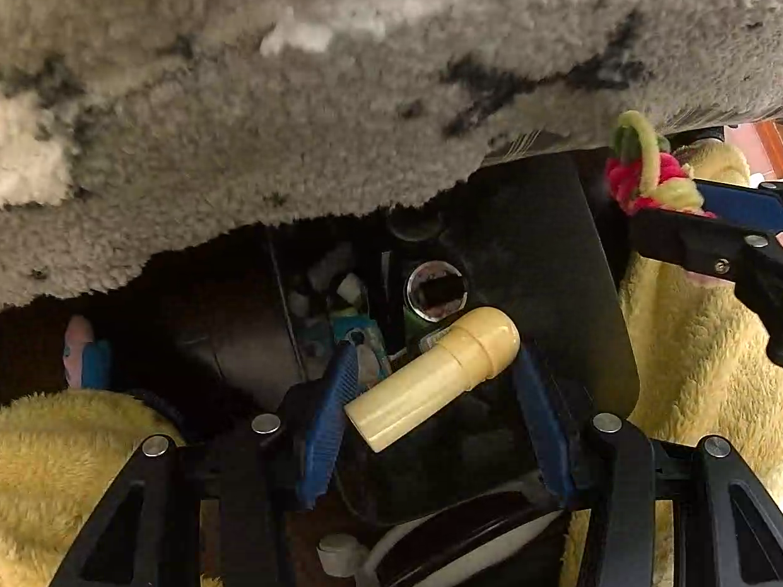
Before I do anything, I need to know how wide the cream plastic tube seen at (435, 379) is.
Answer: 0.6 in.
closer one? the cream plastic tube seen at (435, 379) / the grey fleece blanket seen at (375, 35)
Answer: The grey fleece blanket.
